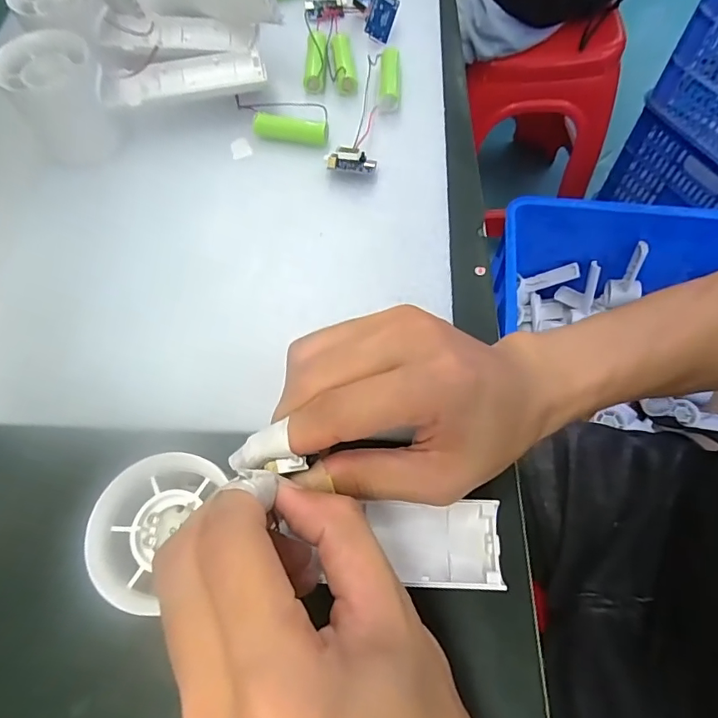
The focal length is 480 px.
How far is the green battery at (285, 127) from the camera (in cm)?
32.2
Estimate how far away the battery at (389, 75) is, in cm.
33.9
